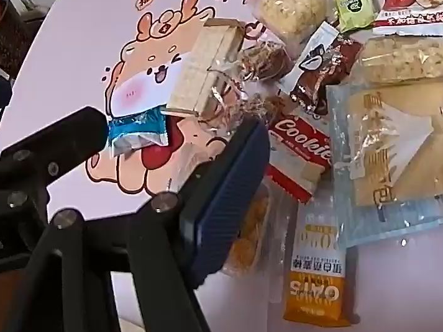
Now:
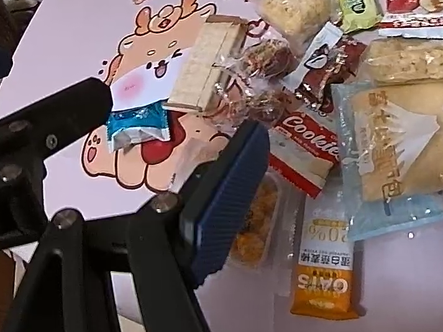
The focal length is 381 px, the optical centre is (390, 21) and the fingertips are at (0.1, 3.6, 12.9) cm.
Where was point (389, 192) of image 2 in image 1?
[380, 198]
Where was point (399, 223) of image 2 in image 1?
[392, 230]
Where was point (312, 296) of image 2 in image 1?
[303, 303]
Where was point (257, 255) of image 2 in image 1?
[248, 262]
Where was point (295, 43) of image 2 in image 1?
[291, 44]
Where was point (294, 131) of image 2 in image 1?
[286, 135]
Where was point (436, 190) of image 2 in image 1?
[431, 195]
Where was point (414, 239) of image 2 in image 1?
[407, 246]
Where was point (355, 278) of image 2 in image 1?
[348, 285]
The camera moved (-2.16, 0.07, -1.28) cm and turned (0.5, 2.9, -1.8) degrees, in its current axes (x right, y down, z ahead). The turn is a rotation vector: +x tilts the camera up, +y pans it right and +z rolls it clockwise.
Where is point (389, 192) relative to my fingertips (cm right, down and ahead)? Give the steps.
Match in image 1: (380, 198)
Lens distortion: significant, but it mostly cancels in the depth
With the camera's turn undone = (380, 198) rotated by (-0.5, -2.9, 1.8) degrees = (355, 202)
Parallax in x = 355 − 389 = -34 px
Pixels from centre = 355 − 390 = -35 px
Depth = (focal length × move right − pixels from centre × move ahead) / parallax = (381 × (-2.16) − (-35) × (-1.28)) / (-34) = (-822.96 − 44.8) / (-34) = -867.76 / (-34) = 25.5 cm
Right of the camera ≈ -0.1 cm
Down from the camera ≈ 12.3 cm
From the fingertips = (right, down, depth) − fingertips = (-0.1, 12.3, 25.5) − (0.1, 3.6, 12.9) = (-0.2, 8.7, 12.6) cm
Is that point where the fingertips would close? no
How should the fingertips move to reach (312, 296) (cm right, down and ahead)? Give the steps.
Match in image 1: (303, 303)
Lens distortion: too large to triangulate
Estimated depth ≈ 21.9 cm
Right of the camera ≈ -5.6 cm
Down from the camera ≈ 19.9 cm
From the fingertips = (right, down, depth) − fingertips = (-5.6, 19.9, 21.9) − (0.1, 3.6, 12.9) = (-5.7, 16.3, 9.0) cm
Is that point where the fingertips would close? no
